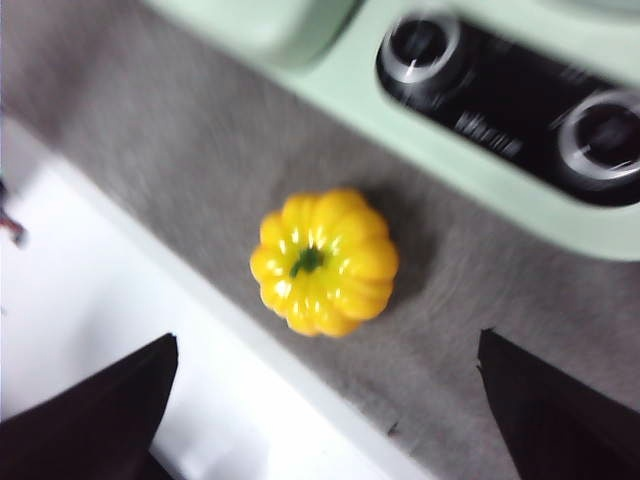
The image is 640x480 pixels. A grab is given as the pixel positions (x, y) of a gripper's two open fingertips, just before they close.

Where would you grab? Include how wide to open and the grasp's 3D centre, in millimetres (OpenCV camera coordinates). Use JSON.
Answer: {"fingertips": [[329, 339], [335, 187]], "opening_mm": 90, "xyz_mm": [3, 15, 267]}

